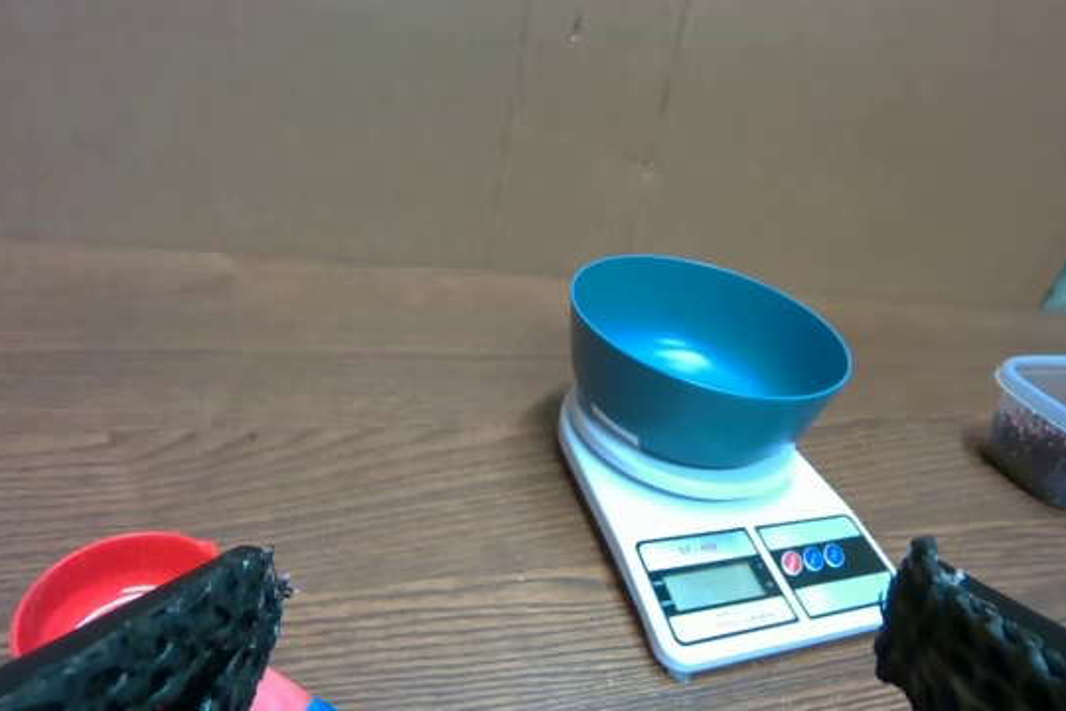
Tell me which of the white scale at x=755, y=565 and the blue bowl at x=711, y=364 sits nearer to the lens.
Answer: The white scale.
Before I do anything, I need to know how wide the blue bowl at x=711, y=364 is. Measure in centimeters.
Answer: Approx. 13.4 cm.
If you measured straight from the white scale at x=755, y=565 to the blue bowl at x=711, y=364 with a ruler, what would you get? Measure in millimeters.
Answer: Approx. 161 mm.
